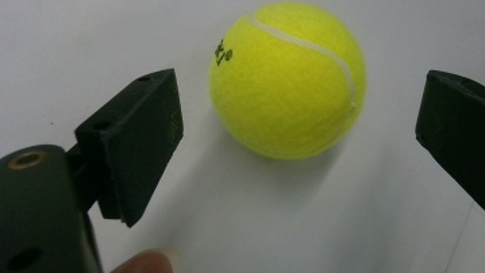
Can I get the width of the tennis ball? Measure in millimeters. 61
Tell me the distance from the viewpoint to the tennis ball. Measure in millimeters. 99
